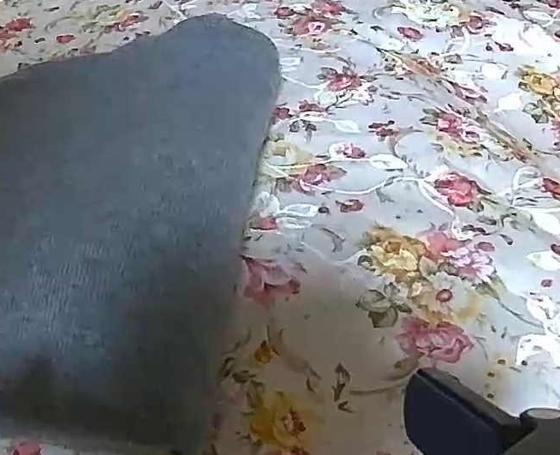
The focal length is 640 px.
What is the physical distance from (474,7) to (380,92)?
0.446 feet

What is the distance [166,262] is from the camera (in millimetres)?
203

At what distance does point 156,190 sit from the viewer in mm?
221

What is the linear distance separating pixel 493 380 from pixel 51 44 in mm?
379

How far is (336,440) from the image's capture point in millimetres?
196

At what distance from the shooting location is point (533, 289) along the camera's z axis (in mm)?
233

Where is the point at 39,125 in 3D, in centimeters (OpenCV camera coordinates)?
(-10.9, -4.7, 27.6)

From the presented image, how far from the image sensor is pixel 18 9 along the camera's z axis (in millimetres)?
488

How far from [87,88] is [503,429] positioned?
0.266 metres

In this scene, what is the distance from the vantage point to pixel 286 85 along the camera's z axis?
0.356 metres

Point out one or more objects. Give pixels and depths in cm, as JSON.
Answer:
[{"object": "sheet", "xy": [537, 145], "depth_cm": 33.6}]

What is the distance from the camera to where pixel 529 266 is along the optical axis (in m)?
0.241

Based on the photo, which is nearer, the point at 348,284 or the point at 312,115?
the point at 348,284

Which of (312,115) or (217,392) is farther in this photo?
(312,115)

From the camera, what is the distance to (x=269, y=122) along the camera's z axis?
11.81 inches

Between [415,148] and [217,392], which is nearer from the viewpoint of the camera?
[217,392]

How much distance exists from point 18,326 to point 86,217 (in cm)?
4.6

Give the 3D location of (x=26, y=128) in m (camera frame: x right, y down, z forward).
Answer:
(-0.116, -0.046, 0.276)
